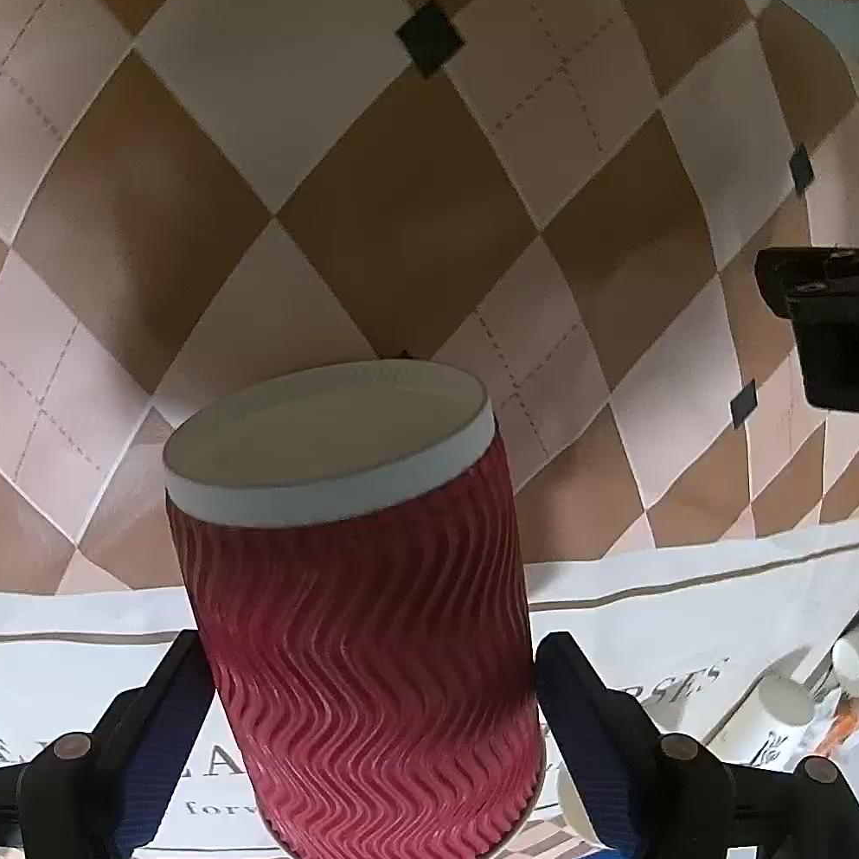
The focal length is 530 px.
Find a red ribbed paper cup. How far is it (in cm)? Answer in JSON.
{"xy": [342, 514], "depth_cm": 7.3}
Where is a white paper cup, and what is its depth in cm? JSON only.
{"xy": [774, 717], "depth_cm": 25.5}
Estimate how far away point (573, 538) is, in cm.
16.5
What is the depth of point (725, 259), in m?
0.115
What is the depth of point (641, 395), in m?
0.137
